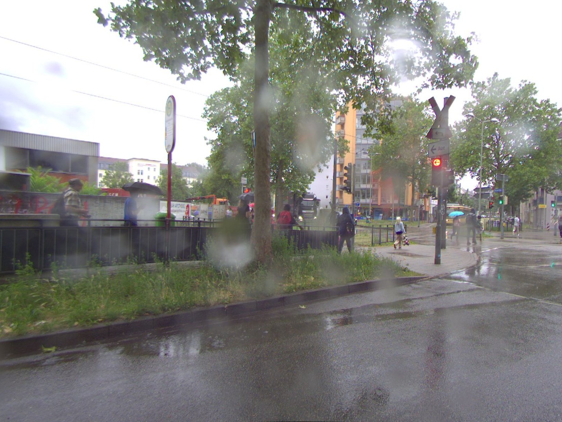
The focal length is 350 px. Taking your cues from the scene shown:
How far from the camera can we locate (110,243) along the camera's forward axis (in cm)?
687

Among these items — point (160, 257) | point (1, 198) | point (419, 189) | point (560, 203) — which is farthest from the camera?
point (560, 203)

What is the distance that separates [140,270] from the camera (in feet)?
22.6

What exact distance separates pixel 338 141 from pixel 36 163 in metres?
22.5

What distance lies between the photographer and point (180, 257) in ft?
25.3

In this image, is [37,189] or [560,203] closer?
[37,189]

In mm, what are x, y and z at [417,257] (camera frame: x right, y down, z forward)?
(4502, 1484, 11119)

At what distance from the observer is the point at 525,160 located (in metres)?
32.7

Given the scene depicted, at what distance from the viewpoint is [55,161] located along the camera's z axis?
24.0 m

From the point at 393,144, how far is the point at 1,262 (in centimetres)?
4918

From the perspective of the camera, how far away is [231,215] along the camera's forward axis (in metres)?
9.62

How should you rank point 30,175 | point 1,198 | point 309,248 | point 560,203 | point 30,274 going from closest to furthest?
point 30,274
point 309,248
point 1,198
point 30,175
point 560,203

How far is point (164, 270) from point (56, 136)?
1771cm

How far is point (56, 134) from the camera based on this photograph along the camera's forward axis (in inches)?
803

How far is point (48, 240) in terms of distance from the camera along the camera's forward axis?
20.5 feet

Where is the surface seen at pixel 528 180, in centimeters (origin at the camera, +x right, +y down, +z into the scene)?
(2529, -301, 3371)

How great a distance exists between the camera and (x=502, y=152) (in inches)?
1645

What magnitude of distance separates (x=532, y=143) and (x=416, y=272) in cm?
3418

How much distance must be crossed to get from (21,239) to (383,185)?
5327cm

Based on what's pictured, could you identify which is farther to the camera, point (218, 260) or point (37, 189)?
point (37, 189)

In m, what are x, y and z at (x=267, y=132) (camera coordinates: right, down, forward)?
(-0.27, -1.58, 7.29)

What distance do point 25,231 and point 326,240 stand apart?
24.4ft

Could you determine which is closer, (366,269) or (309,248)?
(366,269)
